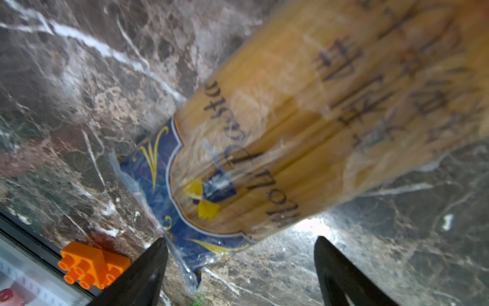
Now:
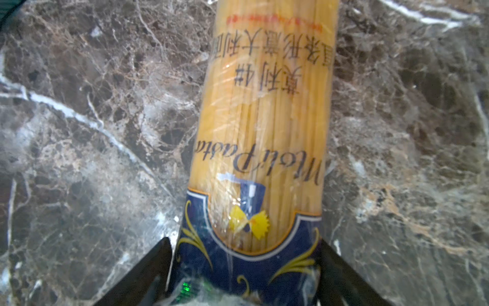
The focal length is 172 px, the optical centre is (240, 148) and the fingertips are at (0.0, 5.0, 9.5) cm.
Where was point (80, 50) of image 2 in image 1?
out of view
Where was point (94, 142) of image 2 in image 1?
[145, 90]
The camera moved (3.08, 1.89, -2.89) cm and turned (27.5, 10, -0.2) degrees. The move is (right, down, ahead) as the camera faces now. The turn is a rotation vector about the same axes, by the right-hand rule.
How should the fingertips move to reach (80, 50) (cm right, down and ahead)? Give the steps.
Same point in image 1: out of view, so can't triangulate
Depth by eye ≈ 12.9 cm
Right of the camera ≈ -12.0 cm
Down from the camera ≈ -6.9 cm
Offset = (right, down, depth) - fingertips = (-12.0, -6.9, 12.9) - (0.0, 5.0, 9.5) = (-12.0, -11.9, 3.4) cm
Between the fingers? no
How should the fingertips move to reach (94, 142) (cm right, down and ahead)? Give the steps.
Same point in image 1: (145, 90)
Lens distortion: small
Without the rotation = (145, 90) rotated by (-27.5, -10, 0.2) degrees = (107, 173)
Shift in y = 173 - 142 = 31 px
Pixels from centre = 173 - 148 = 25 px
Depth = (focal length * move down - pixels from centre * move ahead) / shift = (172 * 1.89 - 25 * (-2.89)) / 31 = (325.08 - (-72.25)) / 31 = 397.33 / 31 = 12.8 cm
Right of the camera = (x - centre x) * depth / focal length = (94 - 240) * 12.8 / 172 = -10.9 cm
Down from the camera = (y - centre y) * depth / focal length = (142 - 148) * 12.8 / 172 = -0.4 cm
Offset = (right, down, depth) - fingertips = (-10.9, -0.4, 12.8) - (0.0, 5.0, 9.5) = (-10.9, -5.4, 3.3) cm
Between the fingers? no
